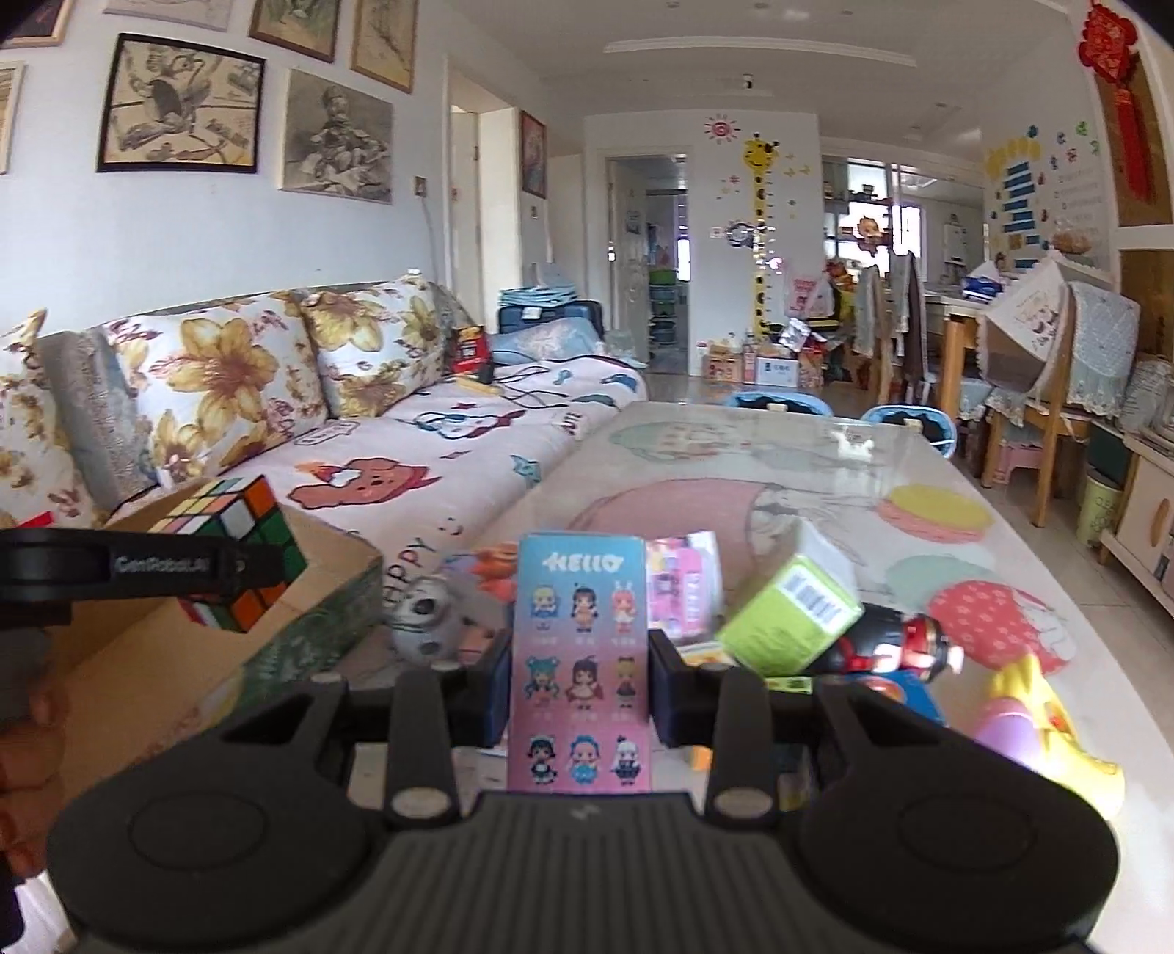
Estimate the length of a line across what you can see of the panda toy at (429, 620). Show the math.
Physical span ≈ 4.1 cm
Edges: (391, 629), (461, 613)
Span in pixels = sqrt((461 - 391)^2 + (629 - 613)^2) = 72 px
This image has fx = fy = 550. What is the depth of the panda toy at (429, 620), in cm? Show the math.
Distance = focal length * physical span / span in pixels = 550 * 4.1 / 72 = 31.3 cm
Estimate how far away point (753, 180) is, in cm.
326.3
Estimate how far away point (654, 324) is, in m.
4.969
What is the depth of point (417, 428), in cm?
114.8
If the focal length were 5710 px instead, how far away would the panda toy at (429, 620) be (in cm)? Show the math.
Distance = focal length * physical span / span in pixels = 5710 * 4.1 / 72 = 325.2 cm
